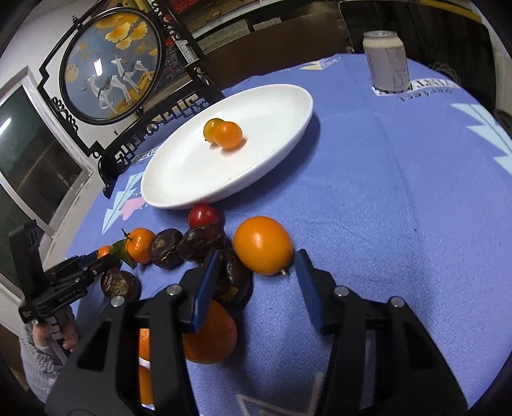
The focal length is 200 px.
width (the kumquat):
4 cm
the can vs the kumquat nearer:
the kumquat
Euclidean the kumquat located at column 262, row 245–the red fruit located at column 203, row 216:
7 cm
